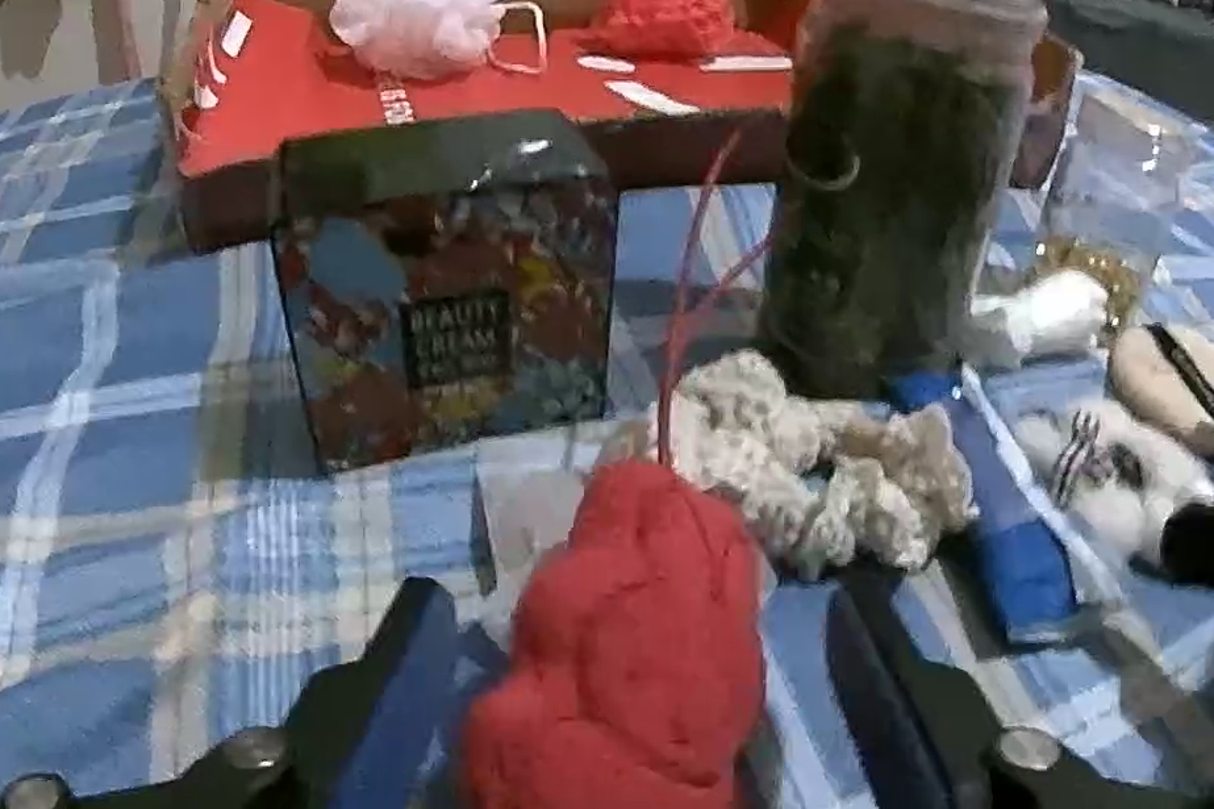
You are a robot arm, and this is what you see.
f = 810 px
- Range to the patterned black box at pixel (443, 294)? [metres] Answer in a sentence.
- The patterned black box at pixel (443, 294) appears at a camera distance of 0.155 m.
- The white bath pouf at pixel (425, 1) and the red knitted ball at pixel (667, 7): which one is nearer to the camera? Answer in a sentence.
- When the white bath pouf at pixel (425, 1) and the red knitted ball at pixel (667, 7) are compared by distance to the camera, the closer is the white bath pouf.
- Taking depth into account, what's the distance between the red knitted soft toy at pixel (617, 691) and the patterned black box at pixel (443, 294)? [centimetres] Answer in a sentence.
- The Euclidean distance from the red knitted soft toy at pixel (617, 691) to the patterned black box at pixel (443, 294) measures 8.7 cm.
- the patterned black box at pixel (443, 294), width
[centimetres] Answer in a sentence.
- The patterned black box at pixel (443, 294) measures 6.8 cm across.
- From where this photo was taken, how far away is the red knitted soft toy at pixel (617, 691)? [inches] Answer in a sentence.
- Looking through the camera, the red knitted soft toy at pixel (617, 691) is about 3.9 in away.
